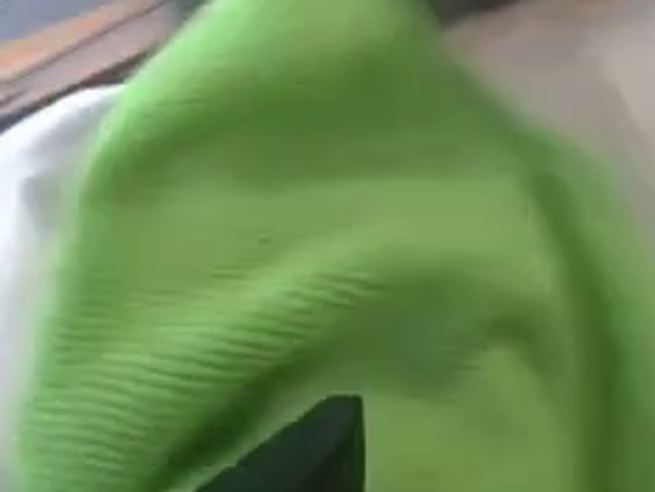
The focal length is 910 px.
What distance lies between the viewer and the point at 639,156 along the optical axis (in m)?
0.259

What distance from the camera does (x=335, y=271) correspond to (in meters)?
0.144

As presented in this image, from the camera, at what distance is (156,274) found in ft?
0.476

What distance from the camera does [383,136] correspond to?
16.5 cm

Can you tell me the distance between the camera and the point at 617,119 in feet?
0.862

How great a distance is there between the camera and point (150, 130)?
0.148 metres

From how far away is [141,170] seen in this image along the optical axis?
5.85 inches

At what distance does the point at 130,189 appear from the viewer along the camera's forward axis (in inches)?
5.83
